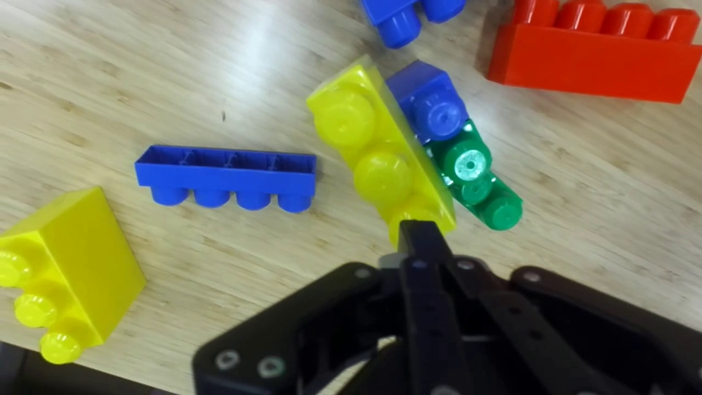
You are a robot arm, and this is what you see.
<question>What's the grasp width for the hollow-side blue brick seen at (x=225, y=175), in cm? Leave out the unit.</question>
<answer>4.4</answer>
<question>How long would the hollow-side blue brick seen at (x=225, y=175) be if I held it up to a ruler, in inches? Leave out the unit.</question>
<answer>5.1</answer>
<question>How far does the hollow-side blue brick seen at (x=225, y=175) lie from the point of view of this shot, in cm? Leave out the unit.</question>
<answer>30.1</answer>
